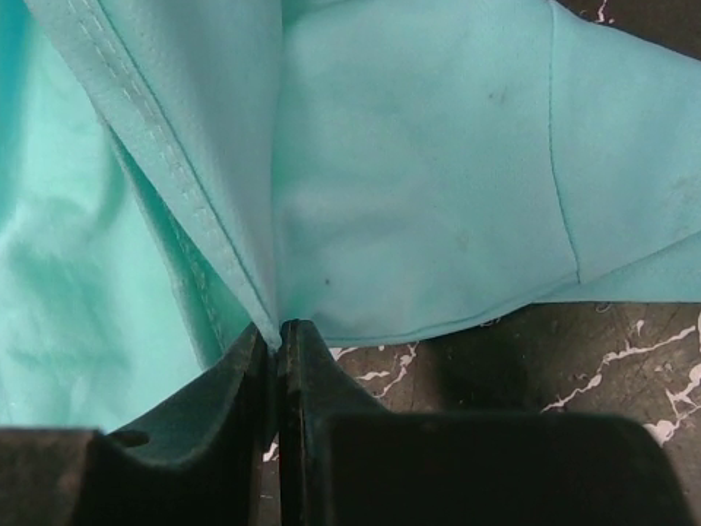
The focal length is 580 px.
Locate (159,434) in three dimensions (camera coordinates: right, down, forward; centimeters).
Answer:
(-2.5, 2.3, 7.4)

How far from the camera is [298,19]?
0.675 ft

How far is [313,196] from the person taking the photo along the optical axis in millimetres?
198

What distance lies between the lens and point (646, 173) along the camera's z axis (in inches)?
7.03

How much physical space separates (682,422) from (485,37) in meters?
0.137

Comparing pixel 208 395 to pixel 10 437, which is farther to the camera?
pixel 208 395

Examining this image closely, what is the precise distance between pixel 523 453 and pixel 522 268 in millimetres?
163

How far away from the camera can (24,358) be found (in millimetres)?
246

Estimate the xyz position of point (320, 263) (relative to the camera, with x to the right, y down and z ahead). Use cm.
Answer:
(-1.1, 0.0, 19.9)

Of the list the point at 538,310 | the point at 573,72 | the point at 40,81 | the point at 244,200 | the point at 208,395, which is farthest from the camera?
the point at 40,81

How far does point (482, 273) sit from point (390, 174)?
0.148 feet

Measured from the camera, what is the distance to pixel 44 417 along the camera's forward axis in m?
0.238

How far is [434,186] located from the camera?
0.194 meters

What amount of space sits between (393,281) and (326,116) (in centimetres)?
6.2

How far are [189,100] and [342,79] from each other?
75 millimetres

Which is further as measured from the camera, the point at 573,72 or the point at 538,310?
the point at 538,310

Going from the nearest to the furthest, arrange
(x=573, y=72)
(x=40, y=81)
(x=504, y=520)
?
(x=504, y=520)
(x=573, y=72)
(x=40, y=81)

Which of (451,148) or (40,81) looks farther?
(40,81)

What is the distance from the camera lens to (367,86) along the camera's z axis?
0.198m

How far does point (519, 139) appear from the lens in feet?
0.607

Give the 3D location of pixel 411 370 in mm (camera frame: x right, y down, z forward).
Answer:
(22, 40, 216)

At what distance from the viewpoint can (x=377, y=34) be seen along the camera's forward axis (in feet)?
0.640

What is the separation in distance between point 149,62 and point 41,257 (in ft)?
0.489
